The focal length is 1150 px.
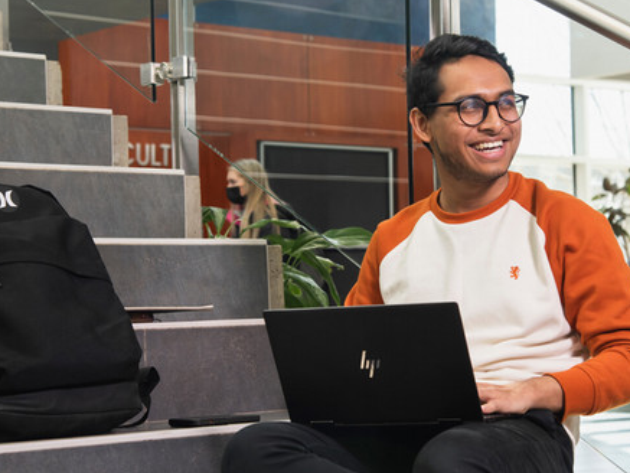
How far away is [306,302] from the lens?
3008 mm

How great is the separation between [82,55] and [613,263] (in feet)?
7.31

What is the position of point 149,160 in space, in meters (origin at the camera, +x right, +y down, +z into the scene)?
(-0.88, -0.40, 6.13)

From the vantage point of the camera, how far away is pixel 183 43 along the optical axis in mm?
2966

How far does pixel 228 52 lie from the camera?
9.32 ft

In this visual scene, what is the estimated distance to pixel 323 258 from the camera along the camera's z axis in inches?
126

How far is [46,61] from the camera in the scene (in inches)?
133

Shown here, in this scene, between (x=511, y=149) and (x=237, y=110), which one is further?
(x=237, y=110)

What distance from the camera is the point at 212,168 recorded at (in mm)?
2968

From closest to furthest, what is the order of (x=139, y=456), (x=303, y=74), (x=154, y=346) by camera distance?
(x=139, y=456) → (x=154, y=346) → (x=303, y=74)

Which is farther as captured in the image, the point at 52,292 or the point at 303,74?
the point at 303,74

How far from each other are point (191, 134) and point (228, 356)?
3.00 feet

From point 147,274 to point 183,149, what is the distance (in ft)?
1.97

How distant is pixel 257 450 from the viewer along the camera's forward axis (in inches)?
66.1

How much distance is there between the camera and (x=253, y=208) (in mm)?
3356

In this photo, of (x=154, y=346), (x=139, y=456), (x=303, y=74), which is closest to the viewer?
(x=139, y=456)

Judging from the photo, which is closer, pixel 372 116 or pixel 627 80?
pixel 627 80

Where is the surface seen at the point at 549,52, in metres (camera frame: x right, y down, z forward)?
(0.44, -0.34, 2.15)

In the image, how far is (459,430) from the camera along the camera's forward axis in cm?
156

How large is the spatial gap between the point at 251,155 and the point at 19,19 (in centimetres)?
129

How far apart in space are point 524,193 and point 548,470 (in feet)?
1.51

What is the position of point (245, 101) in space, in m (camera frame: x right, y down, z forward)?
(-0.17, -0.32, 2.76)

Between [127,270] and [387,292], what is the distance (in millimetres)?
709
